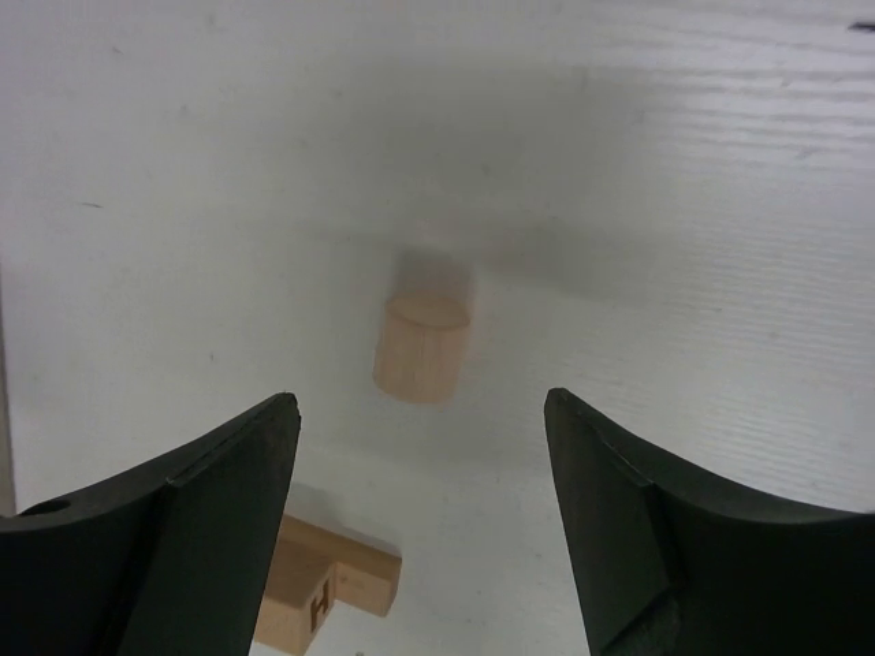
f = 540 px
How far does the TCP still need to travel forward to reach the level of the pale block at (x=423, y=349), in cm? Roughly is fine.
about 3 cm
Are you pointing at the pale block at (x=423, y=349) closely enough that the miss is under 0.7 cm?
no
